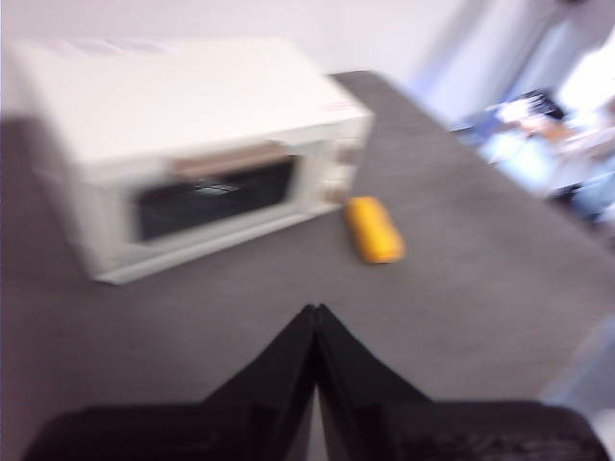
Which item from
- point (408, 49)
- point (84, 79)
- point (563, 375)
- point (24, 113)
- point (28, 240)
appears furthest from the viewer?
point (408, 49)

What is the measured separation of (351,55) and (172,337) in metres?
0.88

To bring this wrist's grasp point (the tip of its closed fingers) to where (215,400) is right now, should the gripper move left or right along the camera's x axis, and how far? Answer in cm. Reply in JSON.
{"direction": "left", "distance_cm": 1.9}

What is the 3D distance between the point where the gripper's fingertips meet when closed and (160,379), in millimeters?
418

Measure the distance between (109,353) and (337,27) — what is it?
87.1 cm

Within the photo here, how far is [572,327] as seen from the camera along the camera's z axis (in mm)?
678

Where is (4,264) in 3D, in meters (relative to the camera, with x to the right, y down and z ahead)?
(-0.379, 0.041, 0.534)

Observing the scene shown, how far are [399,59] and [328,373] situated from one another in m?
1.31

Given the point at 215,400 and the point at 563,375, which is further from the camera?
the point at 563,375

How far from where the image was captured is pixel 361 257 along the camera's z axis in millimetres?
681

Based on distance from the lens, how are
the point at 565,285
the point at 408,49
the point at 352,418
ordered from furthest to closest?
the point at 408,49, the point at 565,285, the point at 352,418

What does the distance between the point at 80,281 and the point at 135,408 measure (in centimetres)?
55.3

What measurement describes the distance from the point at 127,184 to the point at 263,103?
0.20 m

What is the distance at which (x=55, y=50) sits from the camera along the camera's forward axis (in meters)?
0.51

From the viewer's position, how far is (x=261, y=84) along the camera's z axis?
56.6cm

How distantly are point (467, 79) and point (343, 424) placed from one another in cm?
173.4

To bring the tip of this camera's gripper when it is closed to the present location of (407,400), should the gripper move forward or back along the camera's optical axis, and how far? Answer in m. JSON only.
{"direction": "back", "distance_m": 0.045}

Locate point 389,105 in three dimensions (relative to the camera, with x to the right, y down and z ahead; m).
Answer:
(0.183, -0.308, 1.067)

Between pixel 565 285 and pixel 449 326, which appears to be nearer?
pixel 449 326

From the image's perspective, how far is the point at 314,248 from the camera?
2.200 feet

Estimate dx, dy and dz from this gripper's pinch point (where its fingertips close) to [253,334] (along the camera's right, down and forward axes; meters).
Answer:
(-0.078, 0.100, 0.422)

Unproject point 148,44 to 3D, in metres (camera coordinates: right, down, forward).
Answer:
(-0.217, -0.243, 0.572)

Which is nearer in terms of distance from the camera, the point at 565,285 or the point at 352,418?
the point at 352,418

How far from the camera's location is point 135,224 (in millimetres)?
472

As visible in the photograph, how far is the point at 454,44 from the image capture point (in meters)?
1.40

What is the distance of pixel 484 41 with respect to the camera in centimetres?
151.6

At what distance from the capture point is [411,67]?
1.34 metres
